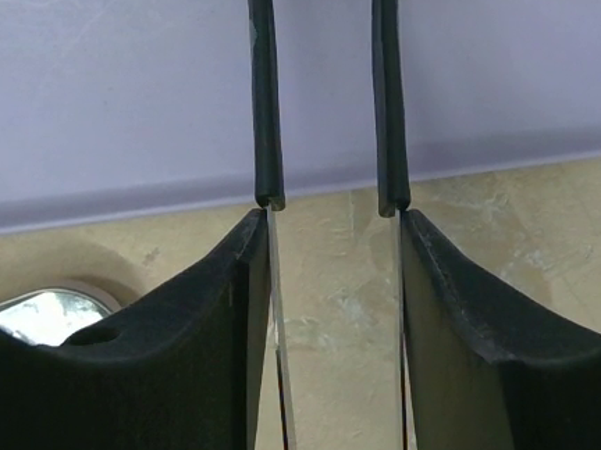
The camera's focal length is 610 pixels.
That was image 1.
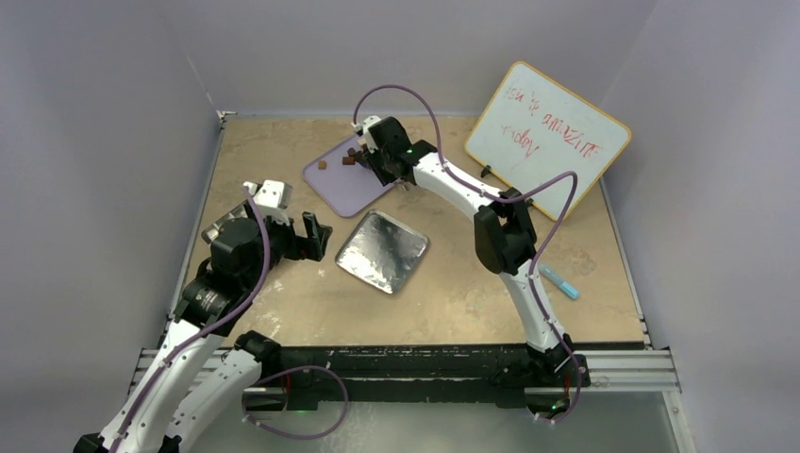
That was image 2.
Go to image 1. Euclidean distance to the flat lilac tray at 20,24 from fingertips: 0.128 m
